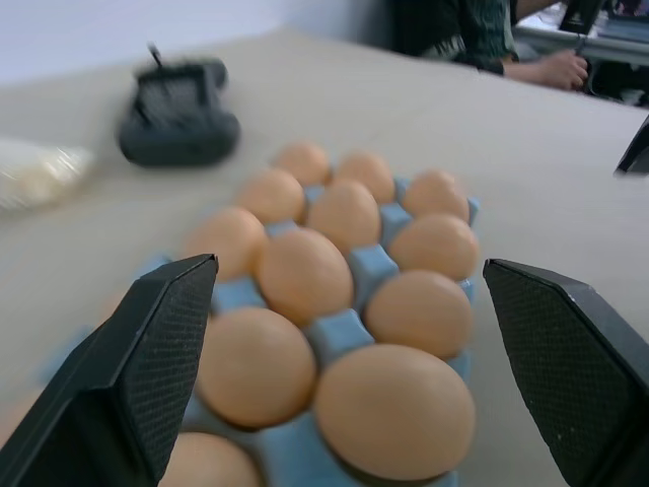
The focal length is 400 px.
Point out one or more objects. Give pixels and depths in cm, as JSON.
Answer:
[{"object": "person", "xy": [506, 41], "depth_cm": 94.3}]

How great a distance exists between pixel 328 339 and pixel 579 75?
973mm

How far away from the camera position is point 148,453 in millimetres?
64

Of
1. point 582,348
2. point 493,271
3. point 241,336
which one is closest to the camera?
point 582,348

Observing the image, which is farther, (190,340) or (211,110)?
(211,110)

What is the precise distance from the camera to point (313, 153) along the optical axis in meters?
0.262

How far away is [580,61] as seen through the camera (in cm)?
85.3

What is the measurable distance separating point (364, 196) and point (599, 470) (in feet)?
0.575

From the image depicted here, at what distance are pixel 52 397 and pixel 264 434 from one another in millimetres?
82

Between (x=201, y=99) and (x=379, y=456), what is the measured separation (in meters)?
0.345

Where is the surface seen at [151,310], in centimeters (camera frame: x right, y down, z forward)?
(-2.9, 1.1, 6.8)

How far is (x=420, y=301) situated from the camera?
166mm

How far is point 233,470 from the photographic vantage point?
0.366ft

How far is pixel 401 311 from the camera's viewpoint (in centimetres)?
16.6

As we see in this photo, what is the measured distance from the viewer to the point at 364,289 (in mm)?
184

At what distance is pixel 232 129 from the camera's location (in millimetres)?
331

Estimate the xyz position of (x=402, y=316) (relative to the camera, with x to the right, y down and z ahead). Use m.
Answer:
(0.033, 0.029, 0.165)

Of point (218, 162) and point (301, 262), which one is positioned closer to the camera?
point (301, 262)
